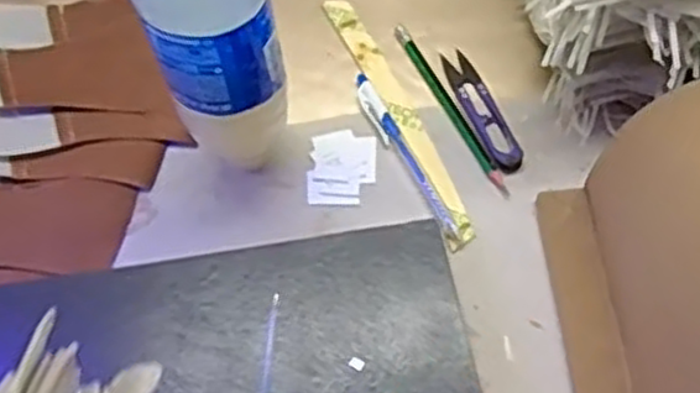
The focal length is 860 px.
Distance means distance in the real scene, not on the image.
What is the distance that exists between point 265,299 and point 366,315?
58mm

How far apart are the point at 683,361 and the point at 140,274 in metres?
0.303

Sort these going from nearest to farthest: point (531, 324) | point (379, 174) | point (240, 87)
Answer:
point (240, 87)
point (531, 324)
point (379, 174)

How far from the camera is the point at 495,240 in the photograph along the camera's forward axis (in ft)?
1.717

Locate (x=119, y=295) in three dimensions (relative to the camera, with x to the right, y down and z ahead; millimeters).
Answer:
(-127, 56, 494)

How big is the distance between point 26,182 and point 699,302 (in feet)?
1.309

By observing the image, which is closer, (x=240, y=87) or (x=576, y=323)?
(x=240, y=87)

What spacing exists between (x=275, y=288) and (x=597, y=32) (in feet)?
0.792

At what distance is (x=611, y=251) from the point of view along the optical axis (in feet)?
1.617

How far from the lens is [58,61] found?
58.3cm

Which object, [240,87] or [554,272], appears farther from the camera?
[554,272]

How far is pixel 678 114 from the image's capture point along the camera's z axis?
43.0 centimetres

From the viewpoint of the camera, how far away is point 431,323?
479 mm

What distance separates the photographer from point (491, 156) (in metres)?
0.547

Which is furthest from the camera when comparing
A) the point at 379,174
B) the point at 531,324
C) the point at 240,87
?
the point at 379,174

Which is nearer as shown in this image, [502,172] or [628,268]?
[628,268]

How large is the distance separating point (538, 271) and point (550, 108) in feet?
0.397

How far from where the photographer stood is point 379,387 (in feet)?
1.534

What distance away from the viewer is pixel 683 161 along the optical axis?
431 millimetres

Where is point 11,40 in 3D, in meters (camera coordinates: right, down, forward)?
(-0.216, -0.101, 0.581)

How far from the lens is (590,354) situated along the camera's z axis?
48.6 centimetres

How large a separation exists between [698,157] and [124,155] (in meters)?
0.347

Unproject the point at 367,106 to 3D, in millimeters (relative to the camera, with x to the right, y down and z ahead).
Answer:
(13, -59, 569)
